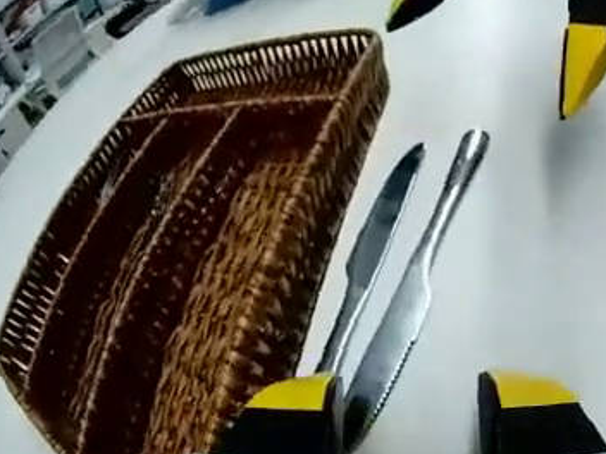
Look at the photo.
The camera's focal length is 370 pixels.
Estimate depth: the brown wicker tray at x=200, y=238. 0.231 m.
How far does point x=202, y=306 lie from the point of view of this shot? 0.212 m.
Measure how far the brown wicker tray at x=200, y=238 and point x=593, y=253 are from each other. 0.233 m.
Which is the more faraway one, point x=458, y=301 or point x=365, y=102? Point x=365, y=102.
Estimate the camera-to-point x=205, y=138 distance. 0.294 m.
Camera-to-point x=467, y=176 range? 0.206 m.
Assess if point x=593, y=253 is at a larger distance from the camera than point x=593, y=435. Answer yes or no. Yes.
